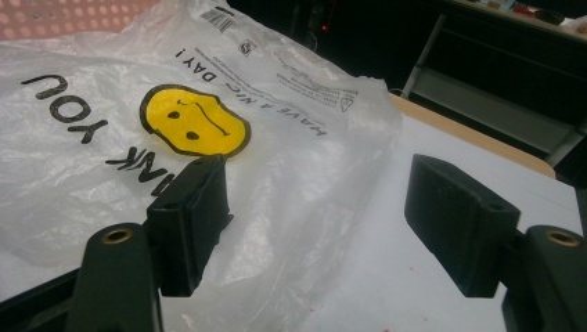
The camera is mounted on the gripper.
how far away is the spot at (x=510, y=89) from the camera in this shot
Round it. Roughly 139cm
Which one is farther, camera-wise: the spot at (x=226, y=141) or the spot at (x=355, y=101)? The spot at (x=355, y=101)
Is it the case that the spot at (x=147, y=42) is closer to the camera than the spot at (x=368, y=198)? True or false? False
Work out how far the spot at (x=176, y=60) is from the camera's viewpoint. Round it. Roughly 39cm
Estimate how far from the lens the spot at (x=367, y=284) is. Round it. Roughly 20cm
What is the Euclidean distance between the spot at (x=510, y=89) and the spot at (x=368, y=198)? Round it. Roughly 151cm
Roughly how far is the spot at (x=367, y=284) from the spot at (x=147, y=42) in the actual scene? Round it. Roughly 42cm
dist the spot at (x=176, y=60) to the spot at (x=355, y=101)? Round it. Roughly 23cm
